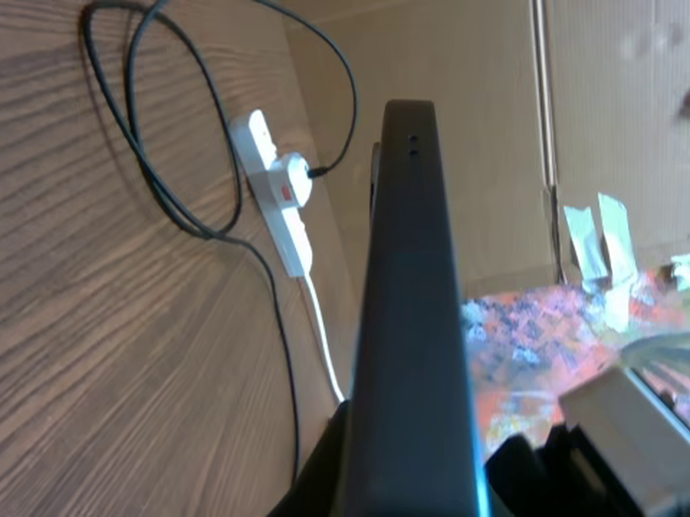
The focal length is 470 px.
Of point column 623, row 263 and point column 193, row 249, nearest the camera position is point column 193, row 249.
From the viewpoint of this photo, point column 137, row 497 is 26.6 centimeters away.
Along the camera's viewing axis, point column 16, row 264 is 22.0 centimeters out.
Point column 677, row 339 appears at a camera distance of 106.2 centimeters.
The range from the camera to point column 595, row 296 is 102.7 centimeters.
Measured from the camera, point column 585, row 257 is 98.1 centimeters away.
